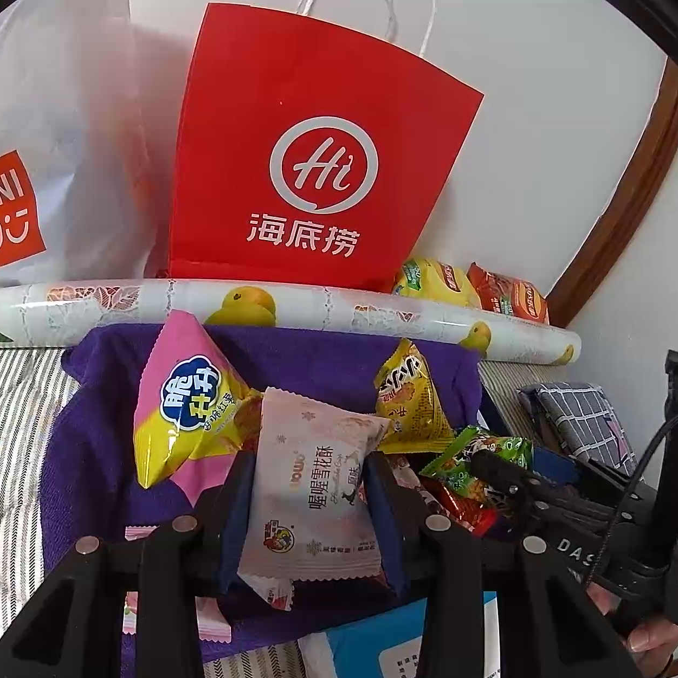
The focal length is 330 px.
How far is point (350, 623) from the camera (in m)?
0.116
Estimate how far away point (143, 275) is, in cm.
27.1
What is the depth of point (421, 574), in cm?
6.4
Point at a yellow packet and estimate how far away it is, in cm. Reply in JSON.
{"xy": [407, 399], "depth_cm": 22.4}
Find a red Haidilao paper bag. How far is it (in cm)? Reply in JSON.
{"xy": [320, 139], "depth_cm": 19.9}
